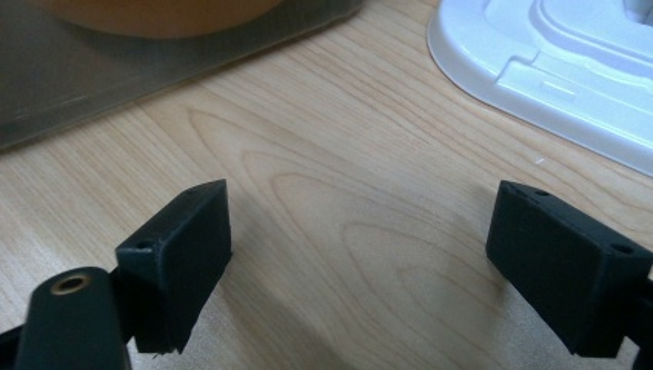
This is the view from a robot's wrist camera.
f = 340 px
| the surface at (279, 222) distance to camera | 10.8 cm. |
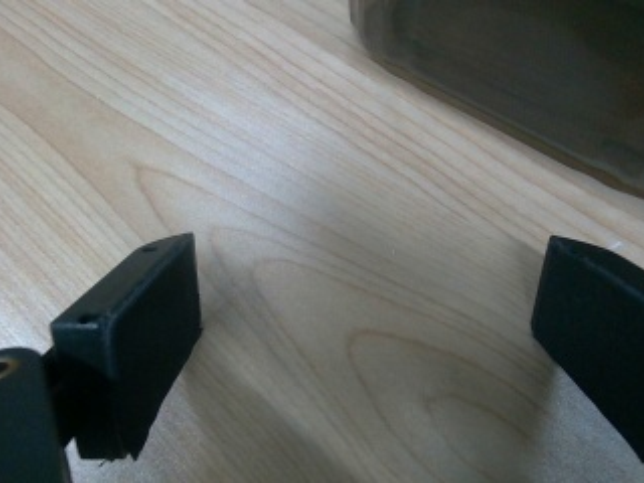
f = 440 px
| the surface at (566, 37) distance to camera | 10.1 cm. |
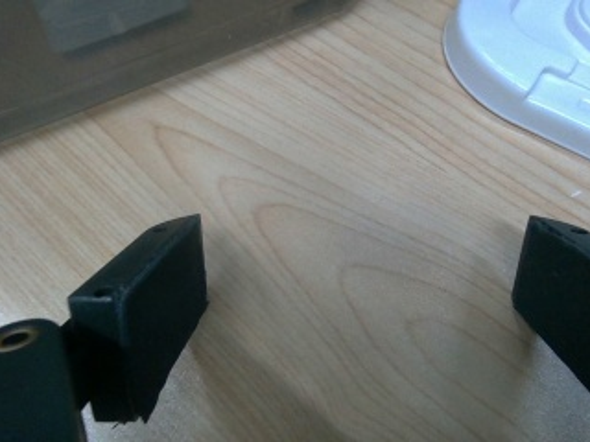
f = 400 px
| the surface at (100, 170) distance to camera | 12.5 cm. |
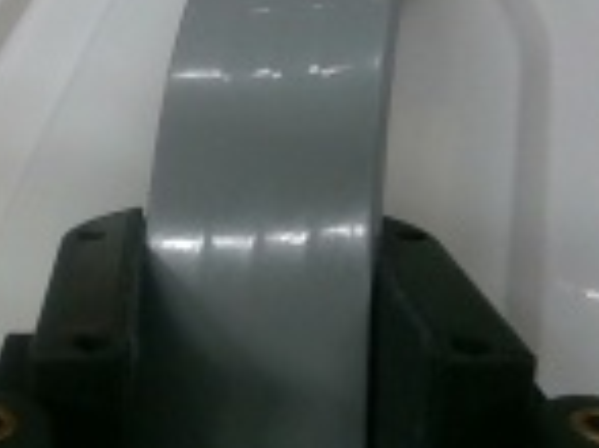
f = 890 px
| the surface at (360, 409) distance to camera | 9.0 cm. |
